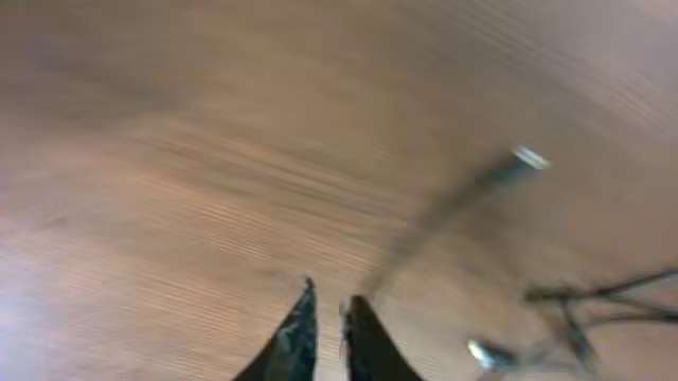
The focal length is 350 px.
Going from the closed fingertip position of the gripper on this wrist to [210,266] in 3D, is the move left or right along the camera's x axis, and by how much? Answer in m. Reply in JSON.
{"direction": "left", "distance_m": 0.073}

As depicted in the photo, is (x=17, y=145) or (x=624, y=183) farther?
(x=624, y=183)

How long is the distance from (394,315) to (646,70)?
33.7 cm

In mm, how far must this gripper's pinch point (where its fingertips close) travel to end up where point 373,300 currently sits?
133

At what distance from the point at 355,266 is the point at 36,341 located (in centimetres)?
17.2

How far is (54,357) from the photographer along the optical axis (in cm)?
17.3

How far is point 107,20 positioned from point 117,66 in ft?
0.093

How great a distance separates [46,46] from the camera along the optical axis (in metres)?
0.190

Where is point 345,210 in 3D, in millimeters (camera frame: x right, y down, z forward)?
(4, 12, 225)

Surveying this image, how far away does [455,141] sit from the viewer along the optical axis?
25.5cm

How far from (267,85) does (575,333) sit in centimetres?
29.2

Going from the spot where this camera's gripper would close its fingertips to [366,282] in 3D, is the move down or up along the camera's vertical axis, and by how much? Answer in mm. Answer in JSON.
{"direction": "down", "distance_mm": 25}

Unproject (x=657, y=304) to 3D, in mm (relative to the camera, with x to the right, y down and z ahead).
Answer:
(269, 95, 288)

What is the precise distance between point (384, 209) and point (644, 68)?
0.303 metres

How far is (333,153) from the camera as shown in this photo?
228 mm

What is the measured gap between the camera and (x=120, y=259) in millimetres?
186

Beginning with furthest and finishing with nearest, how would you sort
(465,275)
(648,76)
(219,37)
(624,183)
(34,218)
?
1. (648,76)
2. (624,183)
3. (465,275)
4. (219,37)
5. (34,218)

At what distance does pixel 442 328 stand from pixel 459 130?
0.142 meters

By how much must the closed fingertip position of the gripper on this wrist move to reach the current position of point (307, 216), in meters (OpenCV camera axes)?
(-0.019, -0.018, 0.122)

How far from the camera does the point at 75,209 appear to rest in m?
0.184

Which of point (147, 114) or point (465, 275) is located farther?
point (465, 275)

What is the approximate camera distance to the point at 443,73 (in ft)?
0.853

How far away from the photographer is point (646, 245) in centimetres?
29.4

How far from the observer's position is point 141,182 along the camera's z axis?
0.194 metres

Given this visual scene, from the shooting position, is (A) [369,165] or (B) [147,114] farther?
(A) [369,165]

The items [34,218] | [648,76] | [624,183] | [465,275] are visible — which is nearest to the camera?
[34,218]

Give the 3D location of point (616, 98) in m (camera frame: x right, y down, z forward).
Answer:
(0.250, -0.084, 0.307)
